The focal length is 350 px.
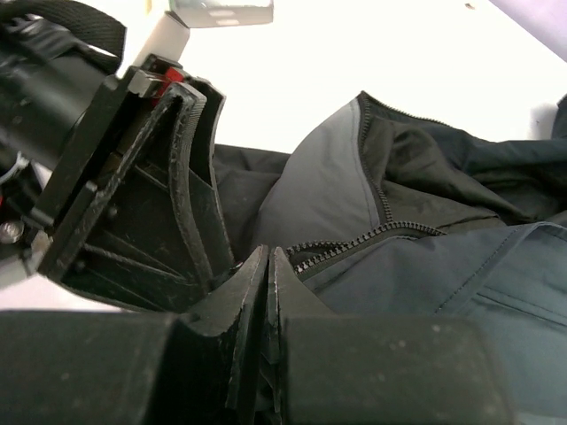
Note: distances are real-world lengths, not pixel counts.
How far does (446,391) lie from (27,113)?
0.582ft

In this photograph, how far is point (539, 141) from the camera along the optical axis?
0.322 meters

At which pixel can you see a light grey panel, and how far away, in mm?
(319,196), 279 mm

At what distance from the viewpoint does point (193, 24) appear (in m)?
0.161

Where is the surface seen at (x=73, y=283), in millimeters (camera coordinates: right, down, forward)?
(-91, 29, 149)

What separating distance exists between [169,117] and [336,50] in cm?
42.9

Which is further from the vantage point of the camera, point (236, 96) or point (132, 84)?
point (236, 96)

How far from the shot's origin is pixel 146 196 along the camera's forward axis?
0.149m

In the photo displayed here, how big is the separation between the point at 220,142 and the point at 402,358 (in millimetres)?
377

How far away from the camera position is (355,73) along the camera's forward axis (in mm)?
477

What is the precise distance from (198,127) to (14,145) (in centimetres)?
8.8

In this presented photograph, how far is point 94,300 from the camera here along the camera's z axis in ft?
0.513

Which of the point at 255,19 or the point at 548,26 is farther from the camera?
the point at 548,26

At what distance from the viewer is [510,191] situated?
33.6cm

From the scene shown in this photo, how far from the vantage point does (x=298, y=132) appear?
41.2 cm

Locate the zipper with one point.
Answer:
(354, 243)

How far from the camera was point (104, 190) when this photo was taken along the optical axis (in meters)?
0.137

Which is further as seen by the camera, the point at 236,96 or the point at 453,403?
the point at 236,96

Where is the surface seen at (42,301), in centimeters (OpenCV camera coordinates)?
(-20.0, 7.0, 28.5)
